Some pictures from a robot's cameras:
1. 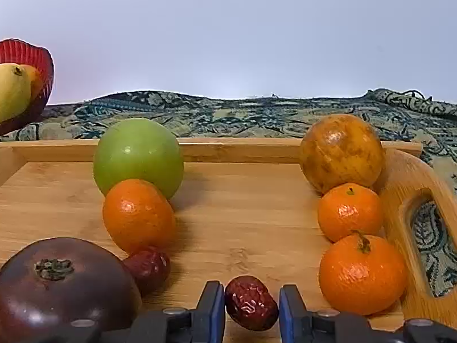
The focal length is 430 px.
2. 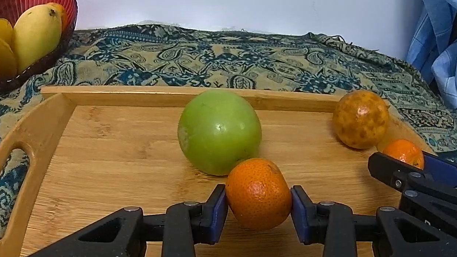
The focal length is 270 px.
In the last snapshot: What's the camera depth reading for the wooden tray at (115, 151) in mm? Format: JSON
{"result_mm": 202}
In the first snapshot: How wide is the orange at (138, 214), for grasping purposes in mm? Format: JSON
{"result_mm": 39}
